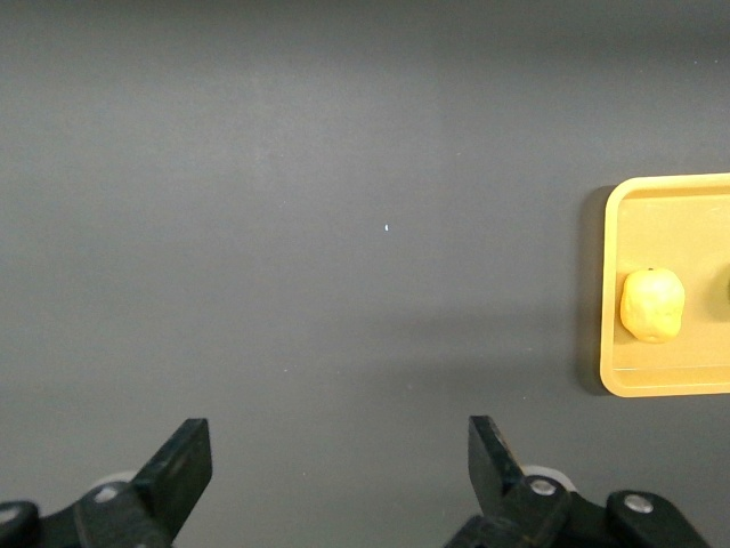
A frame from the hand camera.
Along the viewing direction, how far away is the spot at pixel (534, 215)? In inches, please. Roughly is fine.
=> 21 in
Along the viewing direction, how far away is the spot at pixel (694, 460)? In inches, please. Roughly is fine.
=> 22 in
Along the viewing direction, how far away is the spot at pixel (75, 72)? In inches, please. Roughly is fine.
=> 20 in
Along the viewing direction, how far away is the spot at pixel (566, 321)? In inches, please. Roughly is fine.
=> 21 in
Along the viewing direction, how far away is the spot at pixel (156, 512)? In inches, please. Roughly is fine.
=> 4 in
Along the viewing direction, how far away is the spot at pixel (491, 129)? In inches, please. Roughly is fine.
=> 20 in
